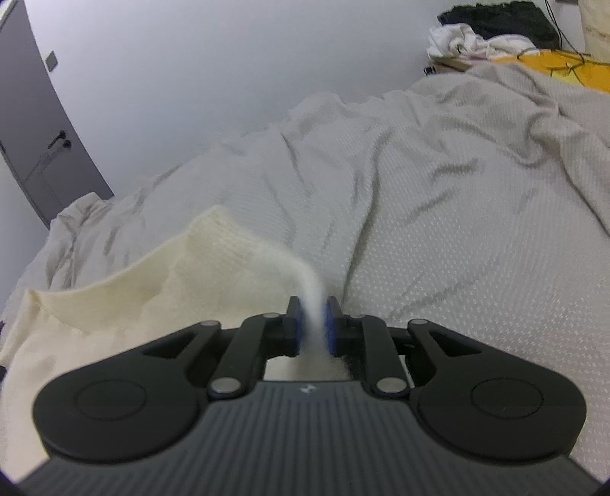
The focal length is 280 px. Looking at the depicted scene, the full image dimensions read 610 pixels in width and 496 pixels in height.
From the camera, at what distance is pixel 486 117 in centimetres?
26.7

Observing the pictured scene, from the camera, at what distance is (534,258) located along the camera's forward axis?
157 millimetres

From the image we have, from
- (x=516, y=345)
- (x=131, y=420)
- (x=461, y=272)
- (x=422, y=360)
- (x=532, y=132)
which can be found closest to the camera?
(x=131, y=420)

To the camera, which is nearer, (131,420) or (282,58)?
(131,420)

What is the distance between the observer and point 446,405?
0.05 m

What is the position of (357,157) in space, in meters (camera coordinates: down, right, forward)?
(-0.100, 0.052, 0.321)

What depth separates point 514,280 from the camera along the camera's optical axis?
153 millimetres

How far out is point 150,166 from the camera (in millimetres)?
1189

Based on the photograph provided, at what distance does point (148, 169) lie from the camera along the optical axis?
3.931ft

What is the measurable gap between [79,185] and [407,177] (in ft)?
6.19

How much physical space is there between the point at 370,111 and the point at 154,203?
0.43 meters

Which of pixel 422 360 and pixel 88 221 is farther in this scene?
pixel 88 221

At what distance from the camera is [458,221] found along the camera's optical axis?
0.21m

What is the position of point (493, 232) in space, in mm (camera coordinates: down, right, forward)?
(-7, 138, 187)

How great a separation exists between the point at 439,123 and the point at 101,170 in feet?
5.39

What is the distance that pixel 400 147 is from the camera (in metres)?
0.30

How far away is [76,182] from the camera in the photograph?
1.28 m

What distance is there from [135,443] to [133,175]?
1.54 meters

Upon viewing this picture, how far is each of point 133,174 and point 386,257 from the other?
4.782 feet

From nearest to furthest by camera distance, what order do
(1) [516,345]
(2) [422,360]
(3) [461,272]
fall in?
(2) [422,360] < (1) [516,345] < (3) [461,272]

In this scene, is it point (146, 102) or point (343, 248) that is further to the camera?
point (146, 102)

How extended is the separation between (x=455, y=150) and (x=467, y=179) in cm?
4.4

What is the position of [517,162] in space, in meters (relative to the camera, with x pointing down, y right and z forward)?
(-0.080, 0.205, 0.224)
